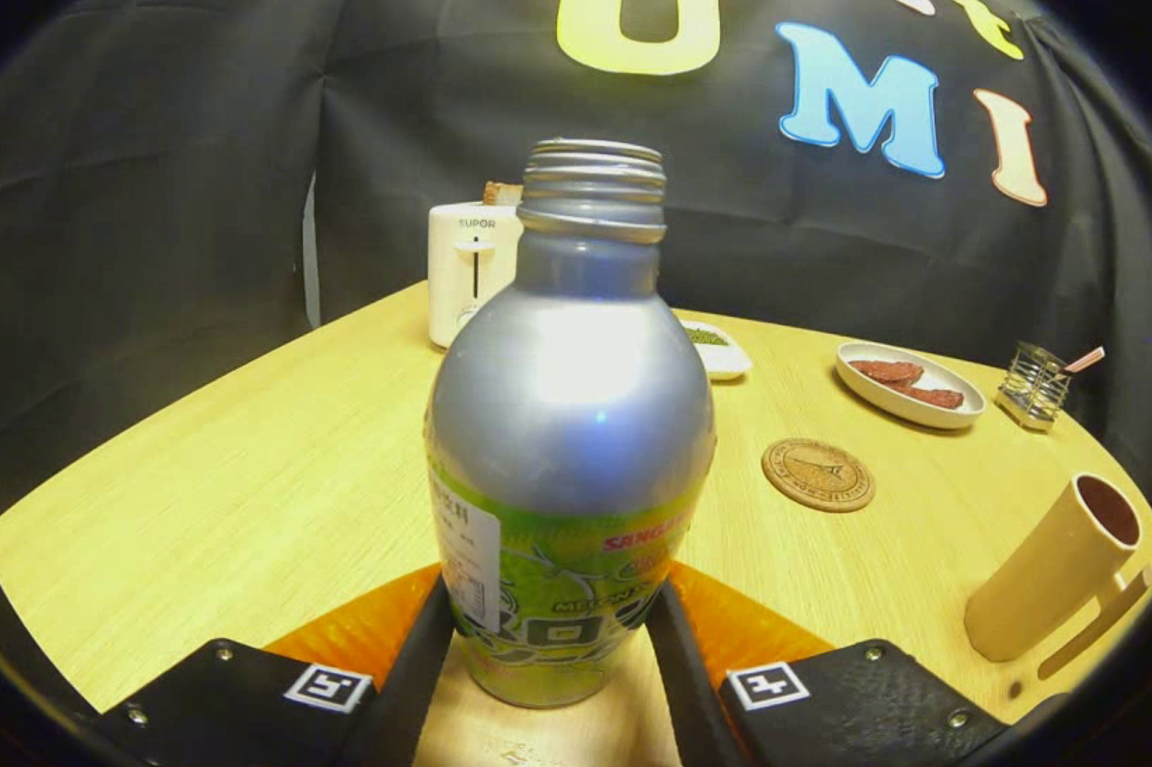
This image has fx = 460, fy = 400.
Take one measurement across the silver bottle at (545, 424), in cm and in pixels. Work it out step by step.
Actual size: about 5.7 cm
Edges: (426, 435), (713, 409)
Apparent size = sqrt((713 - 426)^2 + (435 - 409)^2) = 288 px
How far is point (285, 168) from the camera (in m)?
0.633
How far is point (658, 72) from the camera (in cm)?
56.4
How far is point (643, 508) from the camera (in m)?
0.081
